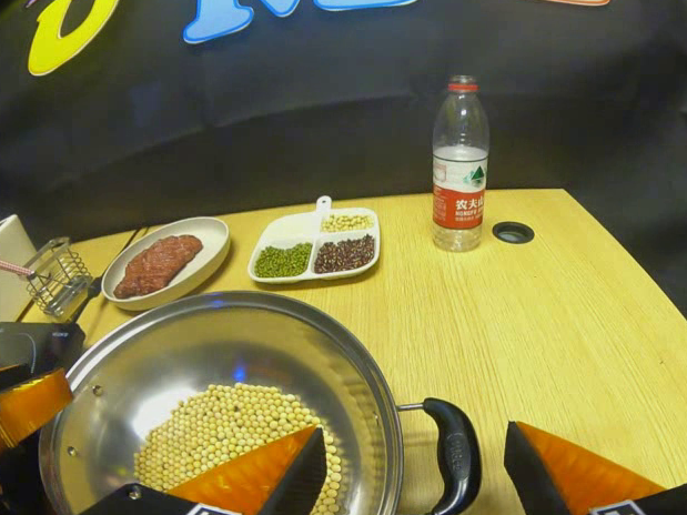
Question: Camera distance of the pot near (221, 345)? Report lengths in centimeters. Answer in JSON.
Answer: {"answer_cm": 26.8}

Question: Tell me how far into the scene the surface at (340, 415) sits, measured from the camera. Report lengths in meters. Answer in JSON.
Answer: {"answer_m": 0.207}

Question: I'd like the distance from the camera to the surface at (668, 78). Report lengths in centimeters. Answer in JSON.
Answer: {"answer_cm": 32.1}

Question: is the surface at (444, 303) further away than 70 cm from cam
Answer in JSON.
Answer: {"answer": false}

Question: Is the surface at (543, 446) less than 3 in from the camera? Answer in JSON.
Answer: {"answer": false}

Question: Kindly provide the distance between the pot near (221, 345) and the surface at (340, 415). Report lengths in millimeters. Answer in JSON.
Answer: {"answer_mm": 118}

